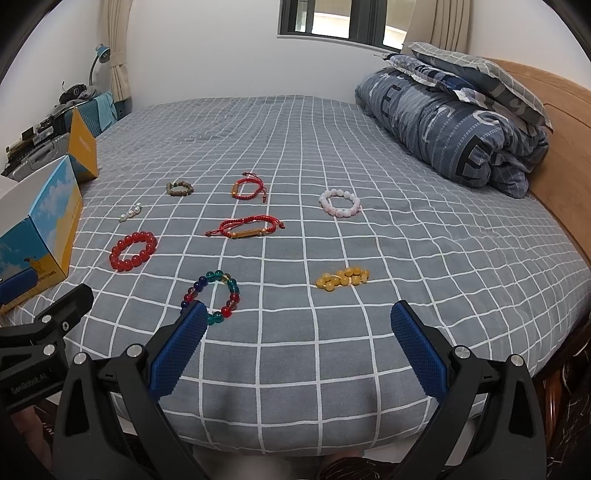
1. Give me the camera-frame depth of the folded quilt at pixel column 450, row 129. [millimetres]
453 millimetres.
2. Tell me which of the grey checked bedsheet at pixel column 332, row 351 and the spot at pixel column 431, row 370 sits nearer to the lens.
The spot at pixel column 431, row 370.
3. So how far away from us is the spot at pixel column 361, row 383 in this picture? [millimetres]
155 millimetres.
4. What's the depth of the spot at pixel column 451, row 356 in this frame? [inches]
2.4 inches.
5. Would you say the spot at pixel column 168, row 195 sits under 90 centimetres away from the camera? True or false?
True.
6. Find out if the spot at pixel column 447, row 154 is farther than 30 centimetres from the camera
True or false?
True.
